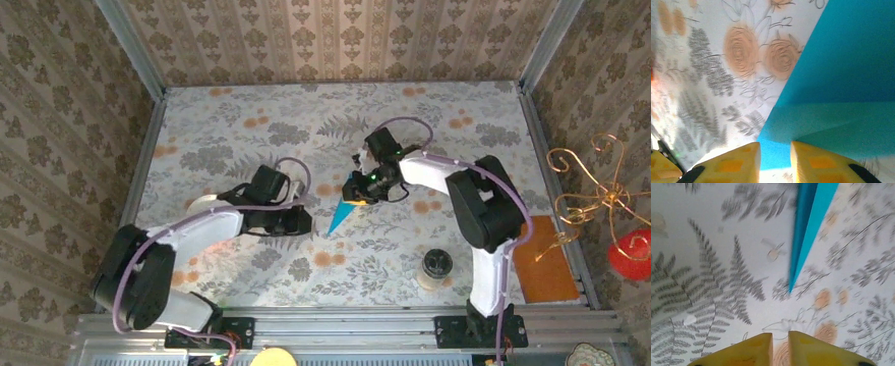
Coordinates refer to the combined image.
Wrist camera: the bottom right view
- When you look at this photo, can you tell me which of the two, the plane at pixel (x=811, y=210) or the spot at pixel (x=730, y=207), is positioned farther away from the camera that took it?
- The plane at pixel (x=811, y=210) is the more distant one.
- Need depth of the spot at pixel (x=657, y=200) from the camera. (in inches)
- Close to 4.1 in.
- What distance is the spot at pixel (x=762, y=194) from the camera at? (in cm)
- 13.2 cm from the camera.
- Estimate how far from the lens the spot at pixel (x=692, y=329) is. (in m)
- Estimated at 0.123 m.
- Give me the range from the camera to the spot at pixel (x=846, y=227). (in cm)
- I'd say 17.9 cm.
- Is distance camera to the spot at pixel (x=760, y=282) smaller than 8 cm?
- no
